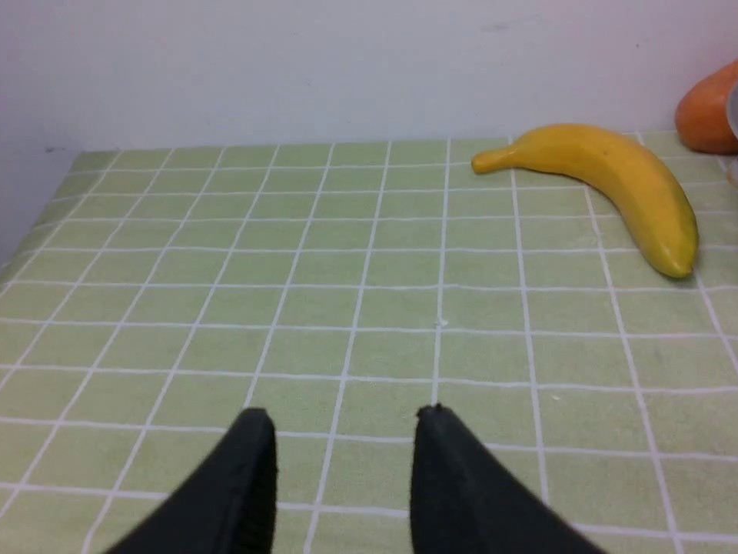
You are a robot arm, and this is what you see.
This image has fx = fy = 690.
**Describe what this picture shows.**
A dark two-fingered gripper reaches over a green surface marked with white grid lines, with a banana and a partly visible orange object toward the far right.

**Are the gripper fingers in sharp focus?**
No, the gripper fingers look blurry.

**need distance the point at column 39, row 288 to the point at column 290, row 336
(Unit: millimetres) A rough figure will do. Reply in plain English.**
A string stretched from the point at column 39, row 288 to the point at column 290, row 336 would measure 179 mm.

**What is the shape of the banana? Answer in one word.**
Curved

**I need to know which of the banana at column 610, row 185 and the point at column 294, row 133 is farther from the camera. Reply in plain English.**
Given the banana at column 610, row 185 and the point at column 294, row 133, the farther one from the lens is the point at column 294, row 133.

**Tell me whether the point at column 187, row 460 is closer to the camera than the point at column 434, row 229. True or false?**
True

